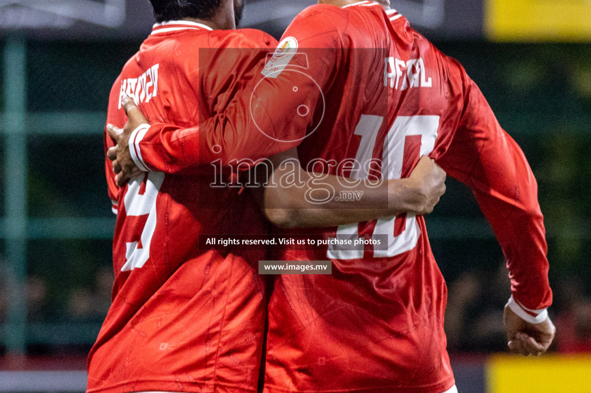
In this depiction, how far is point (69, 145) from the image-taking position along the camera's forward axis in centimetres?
2480

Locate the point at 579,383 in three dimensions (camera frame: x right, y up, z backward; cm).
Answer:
(221, -146, -1840)

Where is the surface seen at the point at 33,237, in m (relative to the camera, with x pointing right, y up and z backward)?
(-2.55, -0.40, -22.94)

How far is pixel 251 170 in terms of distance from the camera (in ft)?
18.1

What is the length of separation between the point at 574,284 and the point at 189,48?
15.5m

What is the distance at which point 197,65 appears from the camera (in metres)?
5.72

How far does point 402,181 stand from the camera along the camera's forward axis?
18.8 feet

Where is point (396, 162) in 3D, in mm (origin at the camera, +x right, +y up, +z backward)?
(250, 85, -5824)

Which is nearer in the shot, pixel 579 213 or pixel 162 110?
pixel 162 110

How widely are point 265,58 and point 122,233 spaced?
22.1 inches

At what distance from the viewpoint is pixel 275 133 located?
5315 mm

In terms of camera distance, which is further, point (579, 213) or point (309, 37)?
point (579, 213)

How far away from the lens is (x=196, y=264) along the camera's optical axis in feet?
18.3

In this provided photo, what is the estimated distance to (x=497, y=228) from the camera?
21.3 ft

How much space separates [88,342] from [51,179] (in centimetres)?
428

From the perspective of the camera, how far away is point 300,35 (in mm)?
5468

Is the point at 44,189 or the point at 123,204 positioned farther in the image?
the point at 44,189

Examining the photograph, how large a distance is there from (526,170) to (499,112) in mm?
18015

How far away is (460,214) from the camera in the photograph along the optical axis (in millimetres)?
24726

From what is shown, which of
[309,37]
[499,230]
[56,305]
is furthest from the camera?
[56,305]

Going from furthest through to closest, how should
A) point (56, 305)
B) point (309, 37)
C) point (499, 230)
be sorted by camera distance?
1. point (56, 305)
2. point (499, 230)
3. point (309, 37)

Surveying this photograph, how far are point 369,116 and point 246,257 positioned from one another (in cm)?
46

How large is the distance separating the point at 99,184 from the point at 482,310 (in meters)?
6.14
